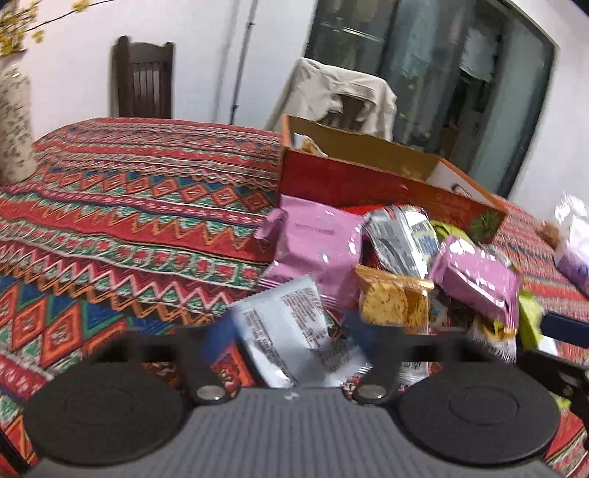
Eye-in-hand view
[request] How far away from the viewer does the spot at pixel (388, 202) sit?
[reply] roughly 28.5cm
[request] What depth would a depth sensor at the camera report for the spot at pixel (150, 128)?
[reply] roughly 45.9cm
[request] Tell me the distance from the viewpoint to the spot at pixel (340, 247).
[reply] roughly 19.9cm
[request] Which has more distance from the camera: the spot at pixel (275, 111) or the spot at pixel (515, 129)?
[reply] the spot at pixel (515, 129)
[request] What's the distance from my viewpoint to the spot at pixel (299, 26)?
[reply] roughly 132.7cm
[request] Compute the depth of the spot at pixel (260, 20) in camera coordinates.
[reply] roughly 122.6cm
